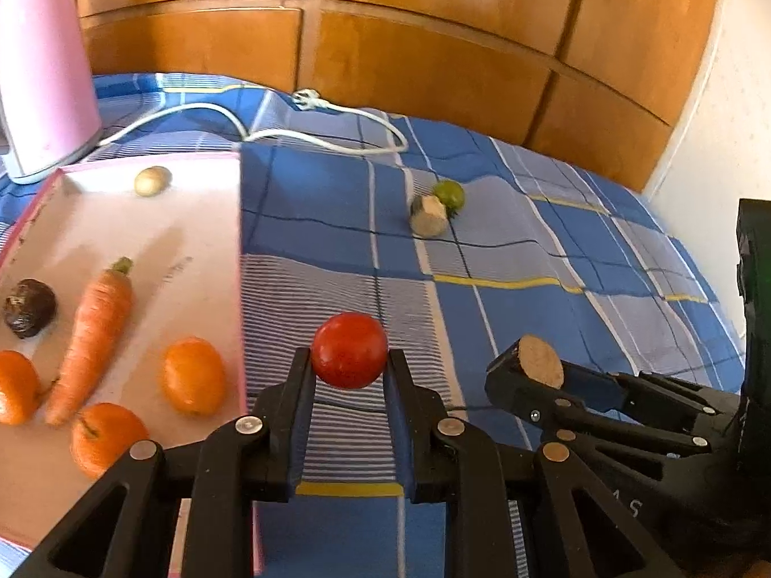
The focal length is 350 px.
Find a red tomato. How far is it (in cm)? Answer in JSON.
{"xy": [348, 349], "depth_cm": 10.7}
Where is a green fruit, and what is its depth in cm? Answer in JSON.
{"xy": [448, 194], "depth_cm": 31.4}
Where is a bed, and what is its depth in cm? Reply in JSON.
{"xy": [493, 302], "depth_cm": 25.3}
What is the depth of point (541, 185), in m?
0.42
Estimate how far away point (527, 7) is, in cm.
35.7
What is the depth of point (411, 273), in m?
0.26
